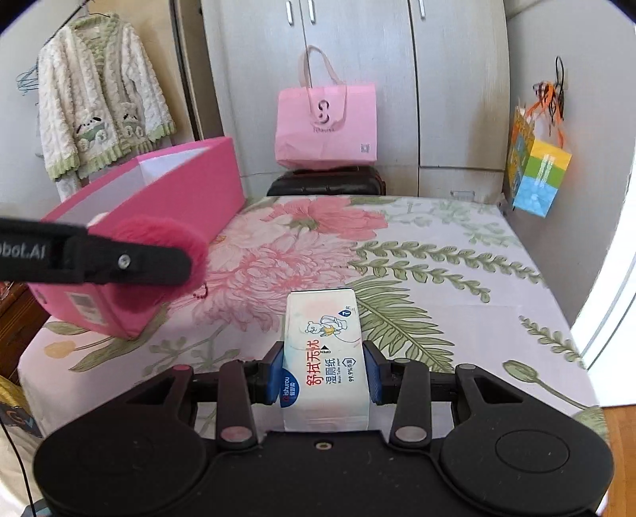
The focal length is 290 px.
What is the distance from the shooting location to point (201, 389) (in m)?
0.09

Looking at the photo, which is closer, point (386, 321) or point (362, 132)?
point (386, 321)

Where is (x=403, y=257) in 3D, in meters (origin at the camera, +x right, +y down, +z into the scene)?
(0.081, -0.024, 0.286)

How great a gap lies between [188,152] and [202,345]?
0.32 metres

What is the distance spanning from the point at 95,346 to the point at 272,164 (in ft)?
3.12

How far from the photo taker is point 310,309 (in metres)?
0.15

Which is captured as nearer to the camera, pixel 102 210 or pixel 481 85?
pixel 102 210

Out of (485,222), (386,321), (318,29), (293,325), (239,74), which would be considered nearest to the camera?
(293,325)

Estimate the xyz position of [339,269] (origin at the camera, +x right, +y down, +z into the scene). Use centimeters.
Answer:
(1.7, -1.2, 28.4)

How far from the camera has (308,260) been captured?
0.30m

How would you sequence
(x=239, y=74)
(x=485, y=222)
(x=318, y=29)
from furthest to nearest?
(x=239, y=74)
(x=318, y=29)
(x=485, y=222)

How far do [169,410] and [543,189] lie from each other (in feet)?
2.57

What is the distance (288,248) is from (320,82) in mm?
800

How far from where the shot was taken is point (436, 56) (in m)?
0.70

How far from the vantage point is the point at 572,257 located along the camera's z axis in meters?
0.51

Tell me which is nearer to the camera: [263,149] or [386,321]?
[386,321]

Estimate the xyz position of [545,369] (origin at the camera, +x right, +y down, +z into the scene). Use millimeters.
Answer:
(163, 64, 164)

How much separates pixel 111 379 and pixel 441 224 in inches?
15.08

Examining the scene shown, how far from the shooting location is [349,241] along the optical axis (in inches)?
12.68

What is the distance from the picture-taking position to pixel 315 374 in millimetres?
121

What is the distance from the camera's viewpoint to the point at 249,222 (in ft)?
1.26

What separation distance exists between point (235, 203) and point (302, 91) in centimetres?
63.1

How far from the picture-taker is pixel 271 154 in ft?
3.31
